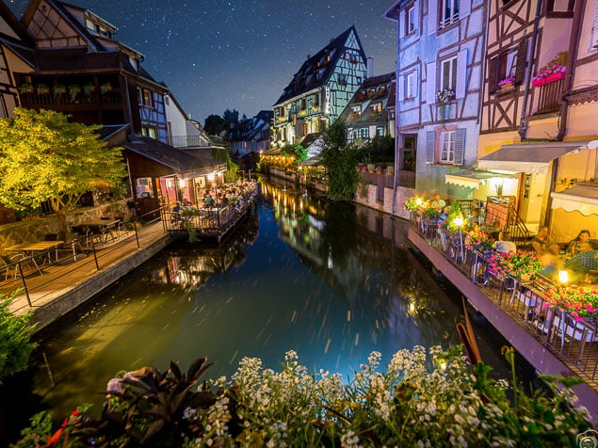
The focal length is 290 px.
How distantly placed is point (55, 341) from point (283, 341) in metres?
5.74

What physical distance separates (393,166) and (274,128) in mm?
39581

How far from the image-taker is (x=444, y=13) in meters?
14.7

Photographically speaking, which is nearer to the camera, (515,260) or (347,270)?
(515,260)

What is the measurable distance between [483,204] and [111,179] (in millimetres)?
16590

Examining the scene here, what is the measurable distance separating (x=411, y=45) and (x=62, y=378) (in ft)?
70.8

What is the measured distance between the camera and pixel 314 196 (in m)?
30.2

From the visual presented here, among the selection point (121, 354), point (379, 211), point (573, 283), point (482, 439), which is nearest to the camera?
point (482, 439)

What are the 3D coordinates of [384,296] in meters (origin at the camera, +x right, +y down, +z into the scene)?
(2.90, 2.44, 9.61)

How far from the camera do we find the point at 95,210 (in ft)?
51.2

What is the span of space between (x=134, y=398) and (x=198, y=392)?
0.62 meters

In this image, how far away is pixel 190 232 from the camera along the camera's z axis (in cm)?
1526

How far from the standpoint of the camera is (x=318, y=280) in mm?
11127

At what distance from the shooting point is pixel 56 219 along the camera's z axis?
13452mm

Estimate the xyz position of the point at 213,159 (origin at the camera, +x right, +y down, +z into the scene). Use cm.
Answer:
(-841, -644, 2974)

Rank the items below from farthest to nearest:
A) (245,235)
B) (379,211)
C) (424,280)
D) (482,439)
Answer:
(379,211)
(245,235)
(424,280)
(482,439)

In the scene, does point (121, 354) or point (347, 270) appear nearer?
point (121, 354)

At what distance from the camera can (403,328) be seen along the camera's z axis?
7768 mm

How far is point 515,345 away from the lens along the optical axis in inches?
228

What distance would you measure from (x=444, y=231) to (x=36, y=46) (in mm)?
28061

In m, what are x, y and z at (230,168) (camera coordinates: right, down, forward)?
(-7.61, -6.33, 33.49)

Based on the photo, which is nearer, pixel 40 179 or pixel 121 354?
pixel 121 354

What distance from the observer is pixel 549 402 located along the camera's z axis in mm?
2619
